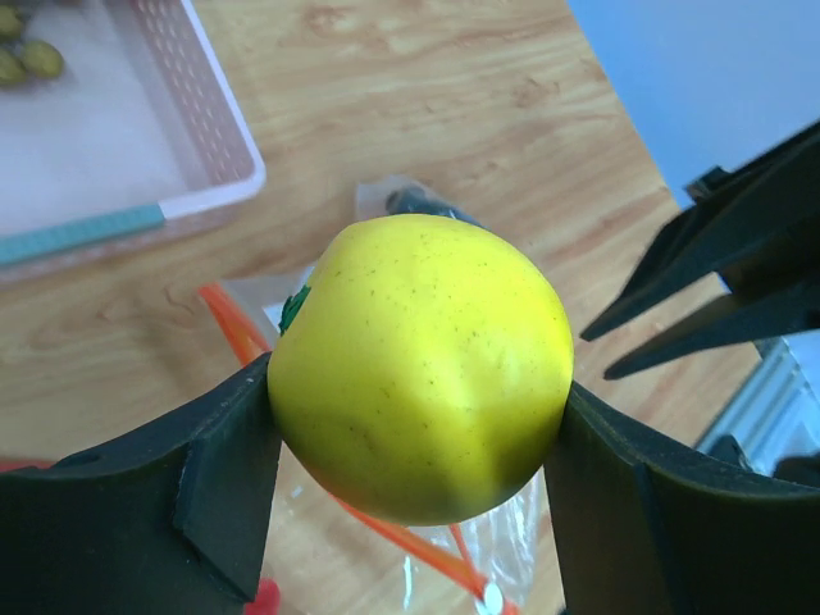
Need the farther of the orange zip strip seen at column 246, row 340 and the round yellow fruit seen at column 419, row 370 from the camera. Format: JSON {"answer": "orange zip strip"}
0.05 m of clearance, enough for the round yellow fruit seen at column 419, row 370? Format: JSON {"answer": false}
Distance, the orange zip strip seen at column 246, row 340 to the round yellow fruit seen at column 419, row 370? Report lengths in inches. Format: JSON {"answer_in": 6.7}
